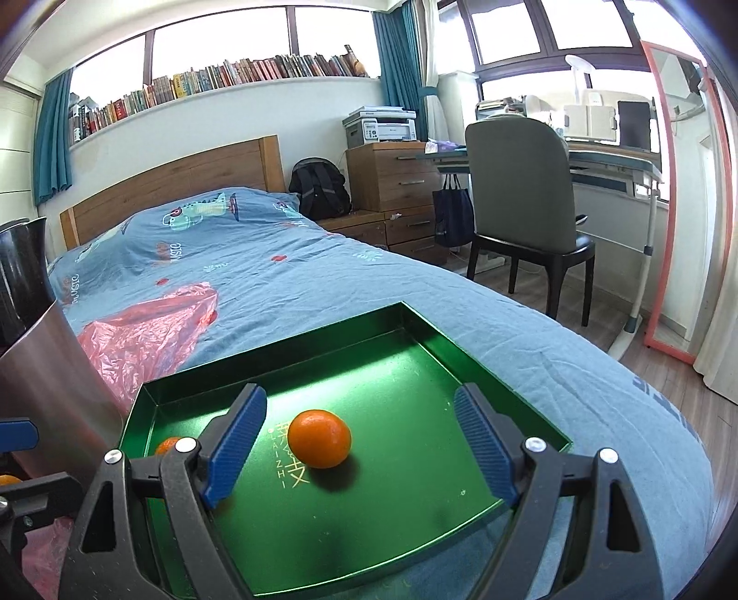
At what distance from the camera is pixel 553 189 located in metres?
0.65

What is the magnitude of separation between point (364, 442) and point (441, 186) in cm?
183.1

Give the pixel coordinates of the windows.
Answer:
[221,36]

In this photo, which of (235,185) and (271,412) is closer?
(271,412)

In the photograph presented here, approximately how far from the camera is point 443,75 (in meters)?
1.44

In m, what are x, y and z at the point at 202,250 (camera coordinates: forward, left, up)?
(0.955, 0.607, 0.225)

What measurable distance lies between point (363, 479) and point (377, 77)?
2300 millimetres

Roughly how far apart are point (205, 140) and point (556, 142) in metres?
1.77

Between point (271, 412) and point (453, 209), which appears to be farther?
point (453, 209)

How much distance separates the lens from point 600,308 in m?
1.10

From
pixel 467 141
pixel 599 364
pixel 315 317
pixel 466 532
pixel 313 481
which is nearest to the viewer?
pixel 466 532

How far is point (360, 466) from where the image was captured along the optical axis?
0.17 m

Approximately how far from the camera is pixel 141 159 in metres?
1.16

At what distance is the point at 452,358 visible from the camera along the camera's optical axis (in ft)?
0.75

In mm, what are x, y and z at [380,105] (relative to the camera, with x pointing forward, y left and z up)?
(1686, -144, 1498)

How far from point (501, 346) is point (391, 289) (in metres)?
0.20

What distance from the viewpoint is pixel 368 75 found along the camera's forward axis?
1.54m

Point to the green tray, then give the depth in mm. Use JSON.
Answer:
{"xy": [415, 369], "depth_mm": 249}

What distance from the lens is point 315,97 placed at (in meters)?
1.49
